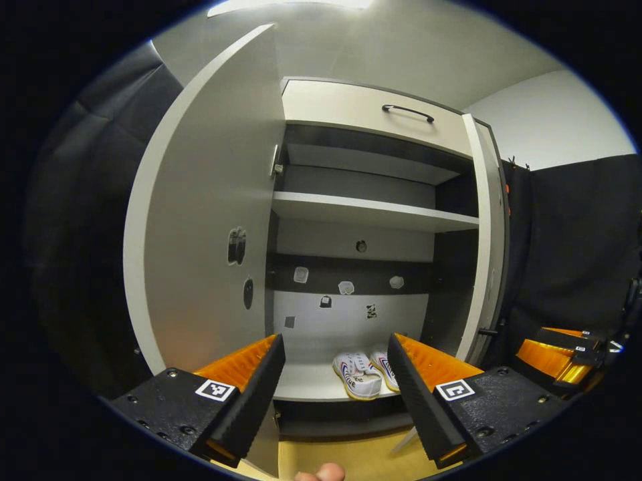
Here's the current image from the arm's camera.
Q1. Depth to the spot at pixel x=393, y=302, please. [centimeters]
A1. It's about 60.2 cm away.

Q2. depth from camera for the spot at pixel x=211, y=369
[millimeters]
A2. That's 82 mm.

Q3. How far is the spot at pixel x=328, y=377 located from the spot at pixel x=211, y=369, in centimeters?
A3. 42.9 cm or so.

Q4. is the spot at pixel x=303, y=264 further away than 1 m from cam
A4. Nope

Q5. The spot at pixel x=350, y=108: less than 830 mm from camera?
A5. Yep

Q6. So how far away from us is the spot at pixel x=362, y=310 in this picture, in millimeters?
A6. It's roughly 590 mm from the lens.

